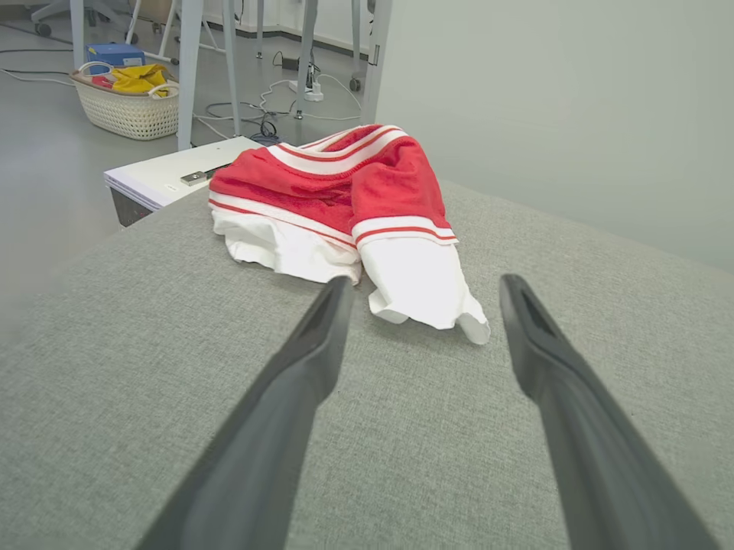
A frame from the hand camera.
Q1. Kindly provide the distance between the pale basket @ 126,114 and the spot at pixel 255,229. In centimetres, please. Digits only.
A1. 119

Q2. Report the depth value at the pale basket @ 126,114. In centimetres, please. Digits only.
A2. 118

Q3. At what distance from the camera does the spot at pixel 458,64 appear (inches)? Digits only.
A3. 24

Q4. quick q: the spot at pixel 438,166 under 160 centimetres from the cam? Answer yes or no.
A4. Yes

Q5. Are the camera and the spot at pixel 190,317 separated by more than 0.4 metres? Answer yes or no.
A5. No

